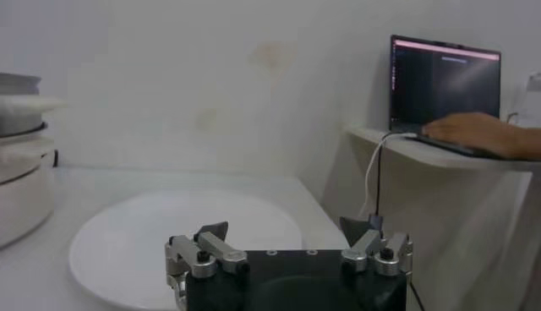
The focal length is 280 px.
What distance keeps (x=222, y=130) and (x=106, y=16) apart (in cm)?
37.1

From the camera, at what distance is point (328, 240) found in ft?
1.514

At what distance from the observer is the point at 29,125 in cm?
37.8

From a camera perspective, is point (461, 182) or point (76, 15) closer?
point (76, 15)

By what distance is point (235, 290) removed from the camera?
0.439 ft

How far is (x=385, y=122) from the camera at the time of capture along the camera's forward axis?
2.629ft

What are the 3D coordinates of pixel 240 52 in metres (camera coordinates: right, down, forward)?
(-0.080, -0.267, 0.688)

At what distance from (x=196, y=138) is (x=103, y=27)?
1.077 ft

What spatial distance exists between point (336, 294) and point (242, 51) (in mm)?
659

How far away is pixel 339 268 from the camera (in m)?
0.151

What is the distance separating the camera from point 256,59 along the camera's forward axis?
69.8 cm

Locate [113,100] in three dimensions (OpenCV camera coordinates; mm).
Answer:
(-384, -144, 668)

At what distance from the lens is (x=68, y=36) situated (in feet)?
2.080

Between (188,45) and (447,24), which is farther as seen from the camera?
(447,24)

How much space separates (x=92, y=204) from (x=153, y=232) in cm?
17.1

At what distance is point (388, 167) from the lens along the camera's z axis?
2.636ft

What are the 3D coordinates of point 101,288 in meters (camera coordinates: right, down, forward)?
(-0.178, 0.133, 0.287)

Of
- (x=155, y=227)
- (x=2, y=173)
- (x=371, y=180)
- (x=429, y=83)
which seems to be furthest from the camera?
(x=371, y=180)

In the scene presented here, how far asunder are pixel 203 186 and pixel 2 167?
1.159 feet

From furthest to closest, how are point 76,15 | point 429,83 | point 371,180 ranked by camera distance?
1. point 371,180
2. point 429,83
3. point 76,15

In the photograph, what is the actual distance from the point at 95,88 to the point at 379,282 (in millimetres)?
743

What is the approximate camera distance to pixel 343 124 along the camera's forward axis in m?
0.780

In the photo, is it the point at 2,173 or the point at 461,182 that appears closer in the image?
the point at 2,173
